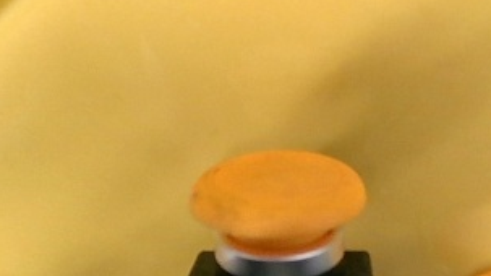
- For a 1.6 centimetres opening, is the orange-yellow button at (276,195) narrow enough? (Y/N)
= N
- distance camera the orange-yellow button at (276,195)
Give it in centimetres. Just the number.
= 13.9
